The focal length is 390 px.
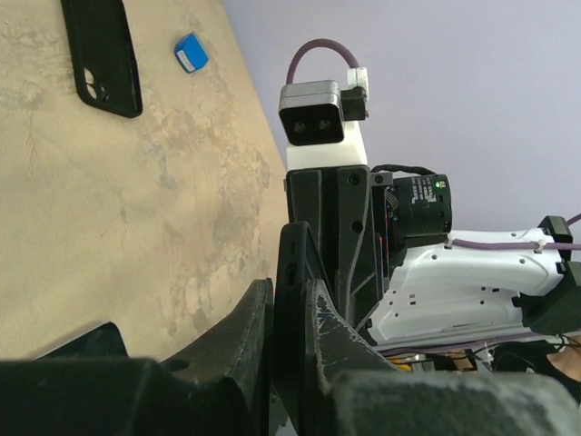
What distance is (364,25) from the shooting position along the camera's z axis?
68.3 centimetres

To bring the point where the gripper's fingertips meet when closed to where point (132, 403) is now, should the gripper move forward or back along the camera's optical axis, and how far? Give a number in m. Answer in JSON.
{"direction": "back", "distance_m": 0.113}

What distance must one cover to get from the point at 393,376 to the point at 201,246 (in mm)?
480

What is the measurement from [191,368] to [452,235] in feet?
1.287

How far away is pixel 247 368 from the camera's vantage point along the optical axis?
0.072m

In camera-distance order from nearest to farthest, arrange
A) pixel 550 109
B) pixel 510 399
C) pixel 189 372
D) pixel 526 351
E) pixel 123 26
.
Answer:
1. pixel 510 399
2. pixel 189 372
3. pixel 123 26
4. pixel 550 109
5. pixel 526 351

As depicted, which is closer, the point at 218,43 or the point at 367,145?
the point at 218,43

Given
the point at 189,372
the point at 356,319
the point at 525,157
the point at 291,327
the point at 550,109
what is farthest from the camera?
the point at 525,157

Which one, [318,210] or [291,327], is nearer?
[291,327]

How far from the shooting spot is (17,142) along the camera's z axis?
32.0 centimetres

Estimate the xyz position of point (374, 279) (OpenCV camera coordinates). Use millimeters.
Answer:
(60, 44, 275)

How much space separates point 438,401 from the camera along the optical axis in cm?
3.1

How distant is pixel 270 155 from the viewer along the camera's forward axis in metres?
0.754

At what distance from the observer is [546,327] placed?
0.437 metres

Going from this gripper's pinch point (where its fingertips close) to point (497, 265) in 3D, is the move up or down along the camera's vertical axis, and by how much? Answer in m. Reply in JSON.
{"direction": "down", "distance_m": 0.024}

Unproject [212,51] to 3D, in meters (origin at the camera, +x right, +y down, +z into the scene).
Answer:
(-0.126, -0.272, 0.645)

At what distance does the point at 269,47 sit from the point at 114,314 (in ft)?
1.911

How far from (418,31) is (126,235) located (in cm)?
57.3

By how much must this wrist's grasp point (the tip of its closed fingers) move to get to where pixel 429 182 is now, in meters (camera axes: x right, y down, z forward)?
(0.125, -0.059, 0.196)

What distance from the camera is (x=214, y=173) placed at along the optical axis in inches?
22.25

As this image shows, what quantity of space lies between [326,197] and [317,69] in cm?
53.3

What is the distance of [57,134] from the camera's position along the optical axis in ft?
1.160

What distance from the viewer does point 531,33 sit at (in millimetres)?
603

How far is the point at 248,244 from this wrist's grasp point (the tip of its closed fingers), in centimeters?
45.8

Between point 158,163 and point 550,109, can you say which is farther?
point 550,109

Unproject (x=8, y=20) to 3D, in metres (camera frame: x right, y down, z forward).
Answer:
(-0.236, -0.166, 0.340)
